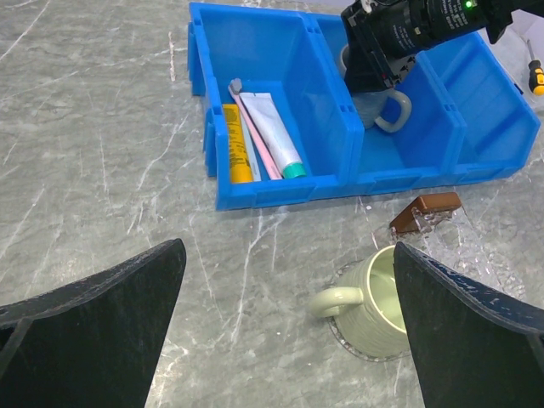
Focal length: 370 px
[request] Give the 3D distance separating the point at [389, 55] and the point at [62, 273]. Answer in a sentence.
[reply] It comes to 16 inches.
[request] From where this photo was taken, how far away is the point at [123, 230]? Answer in a sentence.
[reply] The depth is 16 inches.
[request] the point at [389, 55] further than 10 inches from cam
[reply] yes
[request] How far are the point at [115, 297] and the point at [319, 239] from each other? Tell me briefly.
[reply] approx 14 inches
